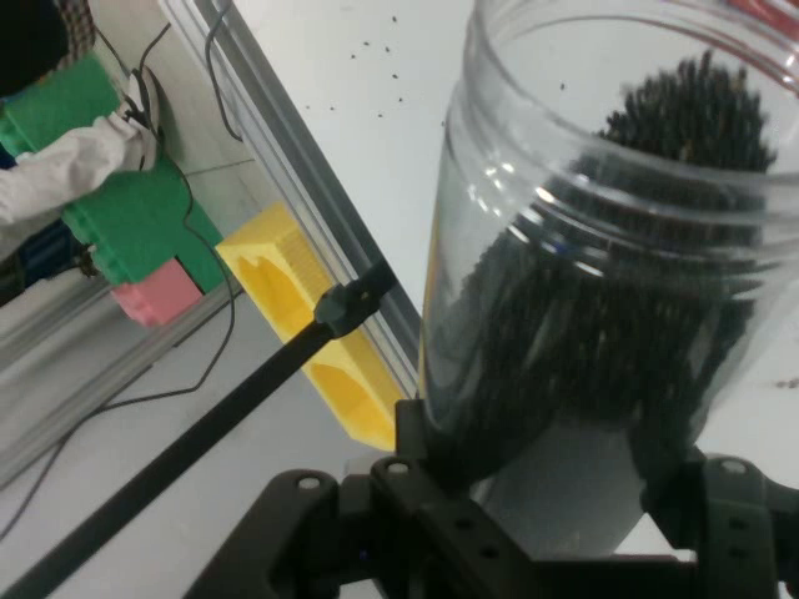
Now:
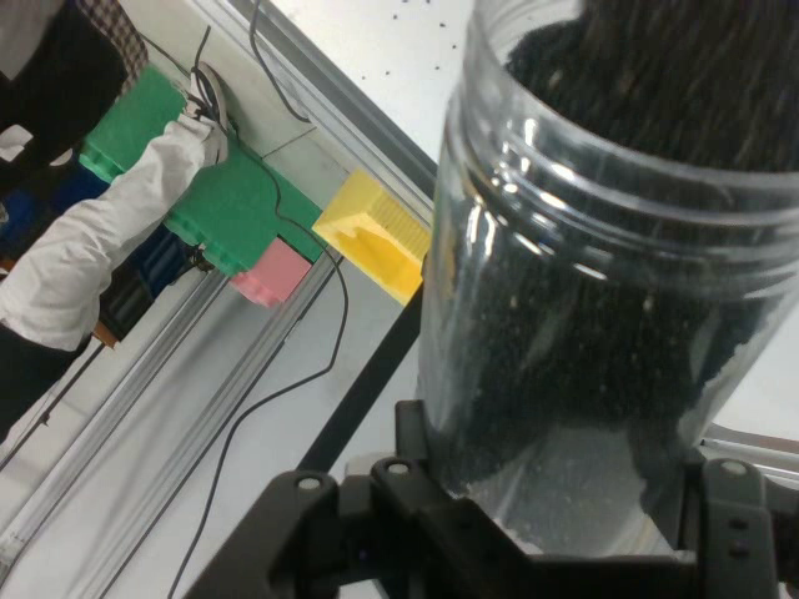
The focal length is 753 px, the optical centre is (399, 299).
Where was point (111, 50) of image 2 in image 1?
[59, 23]
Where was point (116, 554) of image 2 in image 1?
out of view
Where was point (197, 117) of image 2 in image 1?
[127, 118]
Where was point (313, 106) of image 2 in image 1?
[250, 126]
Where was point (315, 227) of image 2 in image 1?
[219, 247]
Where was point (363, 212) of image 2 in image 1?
[272, 243]
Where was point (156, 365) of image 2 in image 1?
[6, 357]
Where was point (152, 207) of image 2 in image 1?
[53, 192]
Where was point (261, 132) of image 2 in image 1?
[188, 152]
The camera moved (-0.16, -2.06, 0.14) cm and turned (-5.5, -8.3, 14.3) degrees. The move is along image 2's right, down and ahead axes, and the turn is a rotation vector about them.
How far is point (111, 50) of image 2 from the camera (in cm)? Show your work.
In image 1: (59, 23)
Lens distortion: small
Without the rotation = (59, 23) rotated by (5.5, 8.3, -14.3) degrees = (110, 36)
Disparity in y = 36 − 50 = -14 px
Pixels from centre = 36 − 299 = -263 px
Depth = (focal length × move down − pixels from centre × move ahead) ÷ disparity = (753 × (-2.06) − (-263) × 0.14) ÷ (-14) = (-1551.18 − (-36.82)) ÷ (-14) = -1514.36 ÷ (-14) = 108.2 cm
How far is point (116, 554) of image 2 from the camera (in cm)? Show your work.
In image 1: out of view, so can't triangulate
Estimated depth ≈ 187.6 cm
